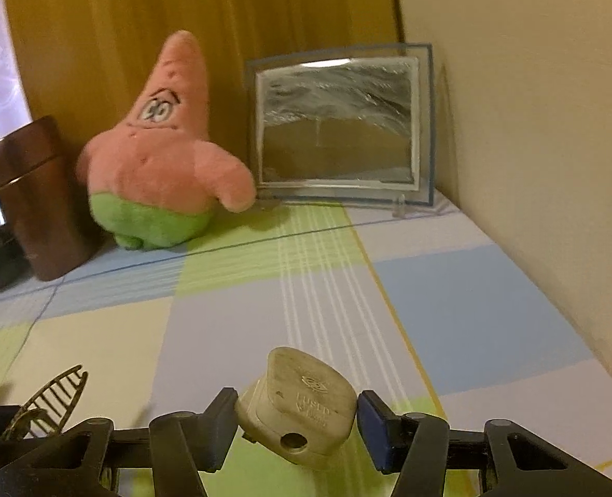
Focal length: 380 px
Question: Could you work out the distance between the surface at (396, 120) and the surface at (244, 104)? Round it.
Answer: 19 cm

Question: Which is farther from the spot the photo was taken from, the surface at (244, 104) or the surface at (593, 204)?
Answer: the surface at (244, 104)

Question: distance from camera to the surface at (408, 371)? Round it.
Answer: 21 cm

